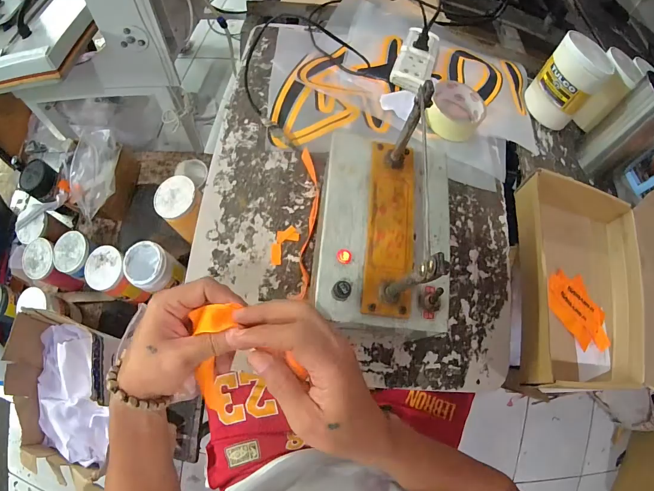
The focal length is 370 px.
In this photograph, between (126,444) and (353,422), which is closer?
(353,422)

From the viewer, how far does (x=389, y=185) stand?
32.4 cm

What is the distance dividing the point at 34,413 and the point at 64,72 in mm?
683

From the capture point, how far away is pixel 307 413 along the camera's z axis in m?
0.24

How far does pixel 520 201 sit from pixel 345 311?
33.6 cm

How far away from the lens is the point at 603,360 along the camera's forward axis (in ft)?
1.38

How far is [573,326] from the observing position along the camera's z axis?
0.43 meters

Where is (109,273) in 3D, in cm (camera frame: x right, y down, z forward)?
(-43.1, 4.8, 64.0)

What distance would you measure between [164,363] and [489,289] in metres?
0.38

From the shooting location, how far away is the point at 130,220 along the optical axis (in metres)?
0.87

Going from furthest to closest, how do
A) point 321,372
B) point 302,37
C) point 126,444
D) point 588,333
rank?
point 302,37, point 588,333, point 126,444, point 321,372

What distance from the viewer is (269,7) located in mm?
587

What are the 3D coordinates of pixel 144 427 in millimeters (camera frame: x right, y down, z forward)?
(-170, 168, 283)

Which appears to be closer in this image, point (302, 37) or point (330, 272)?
point (330, 272)

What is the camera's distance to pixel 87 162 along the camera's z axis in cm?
73.8

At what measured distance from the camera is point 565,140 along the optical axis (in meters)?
0.54

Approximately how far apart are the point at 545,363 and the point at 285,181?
1.254ft

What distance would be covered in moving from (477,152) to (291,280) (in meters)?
0.33

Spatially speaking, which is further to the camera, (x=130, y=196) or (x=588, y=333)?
(x=130, y=196)

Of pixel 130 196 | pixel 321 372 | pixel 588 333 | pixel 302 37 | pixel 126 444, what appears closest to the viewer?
pixel 321 372

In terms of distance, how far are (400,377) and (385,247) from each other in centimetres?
17.5

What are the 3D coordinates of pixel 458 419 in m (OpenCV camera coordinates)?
(0.240, 0.300, 0.572)

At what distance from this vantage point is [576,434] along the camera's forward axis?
1092mm
